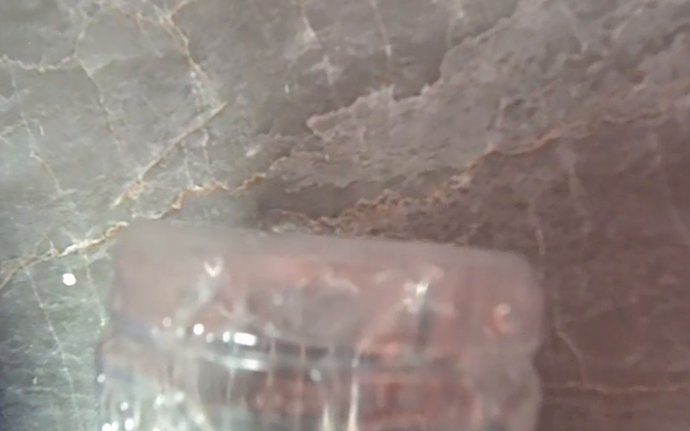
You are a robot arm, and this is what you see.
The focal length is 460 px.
What's the range from the camera to the point at (572, 191), in cm? Use a full sentence.
Answer:
The point at (572, 191) has a depth from the camera of 10.8 centimeters.
Estimate the camera's range to the point at (673, 195). I need it in cm. Use a full sentence.
Answer:
Relative to the camera, the point at (673, 195) sits at a depth of 10.8 centimeters.
Give the depth of the point at (87, 60) relative to the camera. I need it in cm. Use a full sentence.
Answer:
The estimated depth of the point at (87, 60) from the camera is 10.9 centimeters.
Judging from the image, how far is the point at (111, 102) from the point at (188, 209), in cm? Use a full sentence.
Answer:
The direct distance between the point at (111, 102) and the point at (188, 209) works out to 3.1 centimeters.
Checking: how far is the point at (188, 209) from my camera right now, in cm? Use a full sentence.
Answer:
The point at (188, 209) lies at roughly 10.8 centimeters from the camera.
distance camera the point at (526, 315)
I need it in cm. Use a full sentence.
Answer:
The distance between the lens and the point at (526, 315) is 10.7 centimeters.
What's the distance from my viewpoint to the point at (111, 102), in cm? Use a full sentence.
Answer:
The point at (111, 102) has a depth from the camera of 10.9 centimeters.
